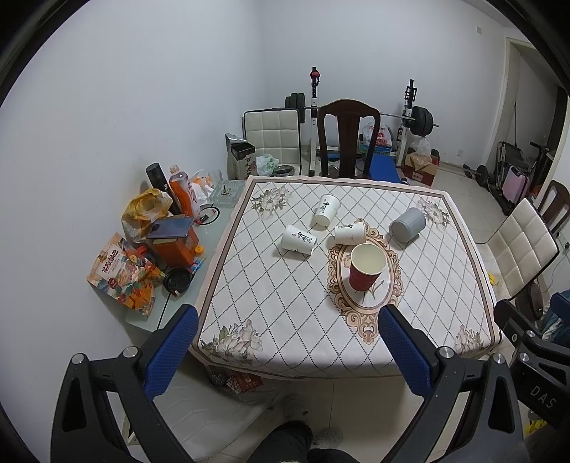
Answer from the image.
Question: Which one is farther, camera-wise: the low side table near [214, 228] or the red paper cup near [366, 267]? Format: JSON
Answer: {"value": "low side table"}

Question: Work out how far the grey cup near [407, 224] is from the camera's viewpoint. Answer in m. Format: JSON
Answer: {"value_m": 0.575}

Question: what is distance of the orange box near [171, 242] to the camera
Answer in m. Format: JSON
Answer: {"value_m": 0.538}

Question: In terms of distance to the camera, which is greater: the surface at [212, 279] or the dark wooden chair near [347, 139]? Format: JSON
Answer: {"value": "dark wooden chair near [347, 139]"}

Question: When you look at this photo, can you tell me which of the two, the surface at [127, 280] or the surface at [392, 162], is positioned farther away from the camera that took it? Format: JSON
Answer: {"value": "surface at [392, 162]"}

